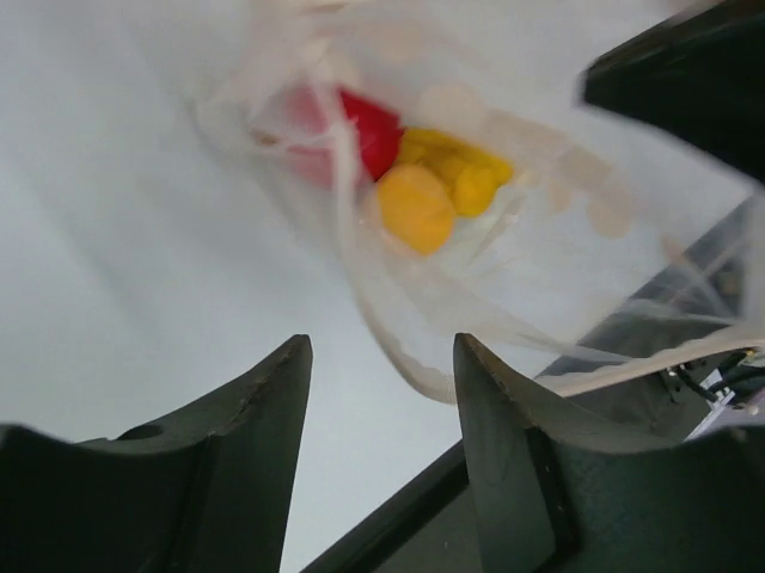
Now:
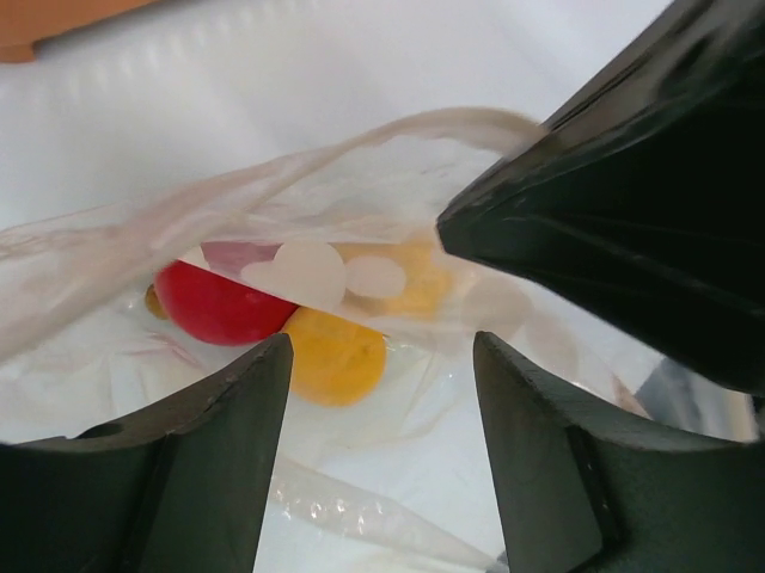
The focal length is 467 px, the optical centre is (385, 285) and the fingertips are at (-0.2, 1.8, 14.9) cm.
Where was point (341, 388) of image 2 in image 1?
[424, 238]
